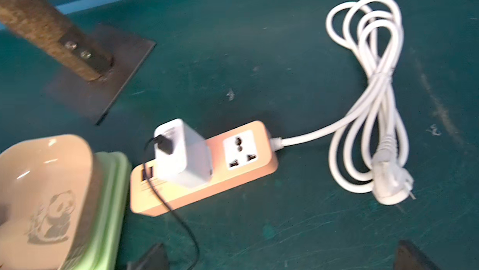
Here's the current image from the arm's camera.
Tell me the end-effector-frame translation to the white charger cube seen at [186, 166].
8.1 centimetres to the left; 5.5 centimetres down; 12.6 centimetres forward
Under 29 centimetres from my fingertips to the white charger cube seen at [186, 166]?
Yes
